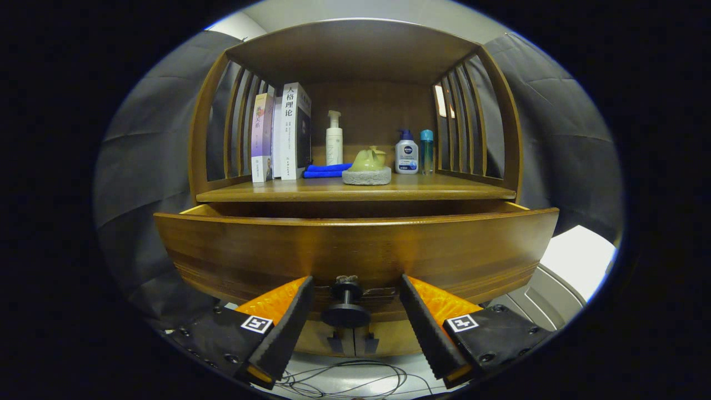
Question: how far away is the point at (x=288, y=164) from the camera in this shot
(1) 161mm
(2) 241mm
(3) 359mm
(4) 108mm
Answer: (3) 359mm

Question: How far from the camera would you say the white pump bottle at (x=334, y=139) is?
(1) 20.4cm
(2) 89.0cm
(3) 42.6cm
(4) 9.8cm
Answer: (3) 42.6cm

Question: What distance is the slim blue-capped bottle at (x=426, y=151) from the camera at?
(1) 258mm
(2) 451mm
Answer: (2) 451mm

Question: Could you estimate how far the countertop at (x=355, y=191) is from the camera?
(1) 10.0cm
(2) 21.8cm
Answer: (2) 21.8cm

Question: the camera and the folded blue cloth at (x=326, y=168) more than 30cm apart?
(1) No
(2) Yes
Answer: (2) Yes

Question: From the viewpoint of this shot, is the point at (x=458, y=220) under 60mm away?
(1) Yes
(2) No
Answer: (2) No

